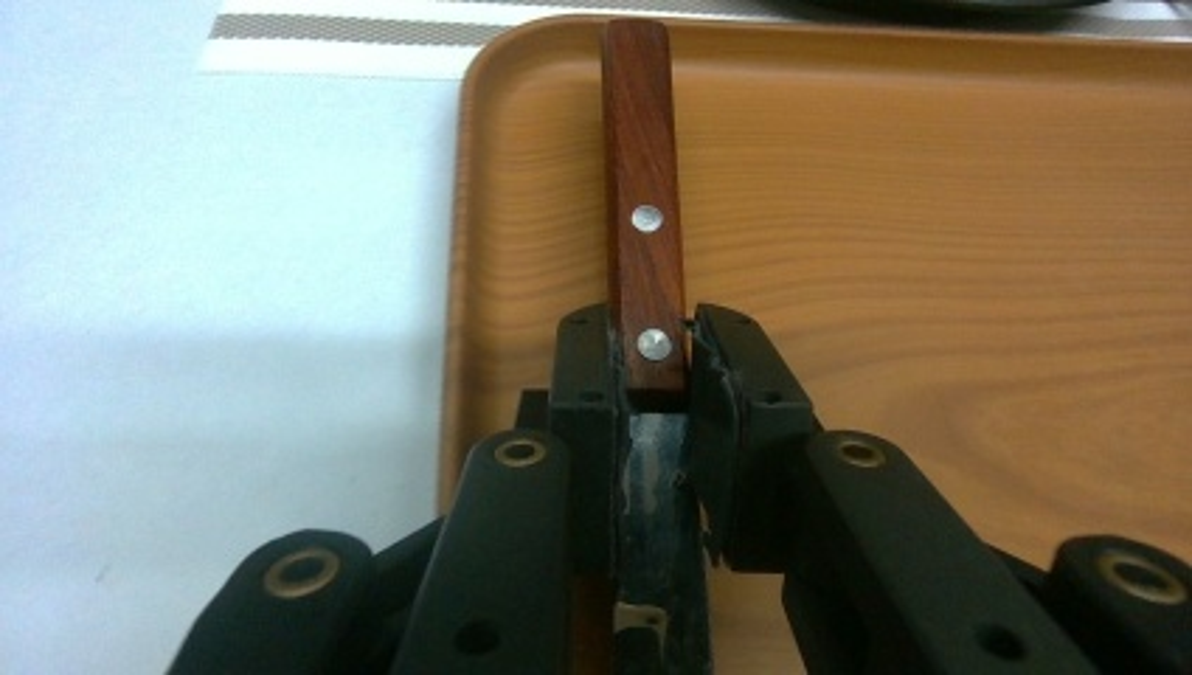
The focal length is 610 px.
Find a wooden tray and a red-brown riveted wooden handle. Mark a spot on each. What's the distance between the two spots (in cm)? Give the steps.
Wooden tray: at (912, 212), depth ≈ 15.9 cm
Red-brown riveted wooden handle: at (642, 170), depth ≈ 11.2 cm
Difference across the image ≈ 7.4 cm
Depth difference = 15.9 − 11.2 = 4.7 cm
Straight-line distance = √(difference across the image² + depth difference²) = √(7.4² + 4.7²) = 8.8 cm
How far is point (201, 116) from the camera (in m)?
0.157
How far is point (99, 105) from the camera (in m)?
0.156
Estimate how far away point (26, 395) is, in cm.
11.8
